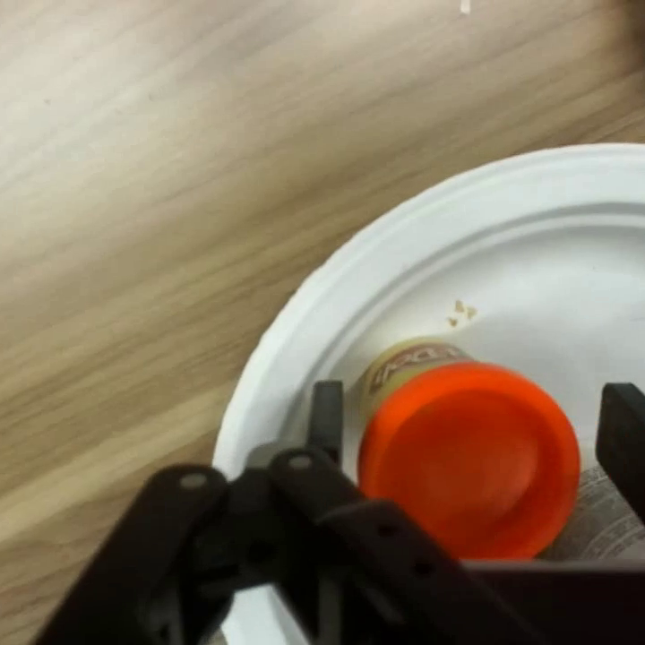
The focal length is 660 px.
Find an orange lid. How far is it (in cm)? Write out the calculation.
Position in the image: (468, 451)
Edges: (388, 396), (567, 520)
Apparent span = √((567 - 388)² + (520 - 396)²) = 218 px
True span ≈ 5.4 cm
Depth = focal length · true span / apparent span = 660 · 5.4 / 218 = 16.3 cm
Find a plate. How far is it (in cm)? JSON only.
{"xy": [607, 262], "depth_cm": 19.1}
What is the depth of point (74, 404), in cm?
19.0
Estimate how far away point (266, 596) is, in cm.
18.8
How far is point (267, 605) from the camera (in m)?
0.189
